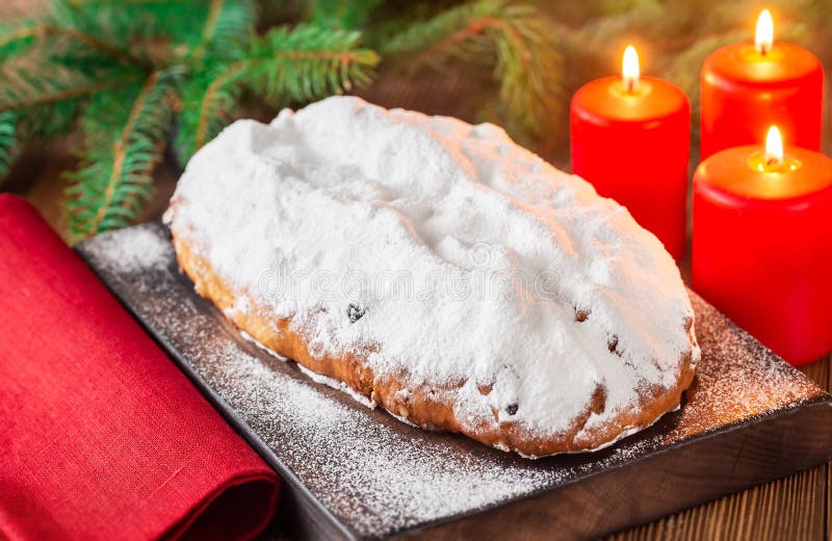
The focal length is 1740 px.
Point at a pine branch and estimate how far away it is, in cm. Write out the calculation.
Location: (273, 77)
Opposite edges: (181, 117), (358, 40)
Apparent span = sqrt((358 - 181)^2 + (117 - 40)^2) = 193 px
Actual span ≈ 10.5 cm
Distance from the camera = focal length * actual span / apparent span = 1740 * 10.5 / 193 = 94.7 cm
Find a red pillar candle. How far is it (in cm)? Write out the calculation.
Location: (635, 147)
Opposite edges: (611, 78), (677, 259)
Apparent span = sqrt((677 - 611)^2 + (259 - 78)^2) = 193 px
Actual span ≈ 9.5 cm
Distance from the camera = focal length * actual span / apparent span = 1740 * 9.5 / 193 = 85.6 cm
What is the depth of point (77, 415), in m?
0.749
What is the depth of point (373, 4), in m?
1.022
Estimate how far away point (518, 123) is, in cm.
98.1
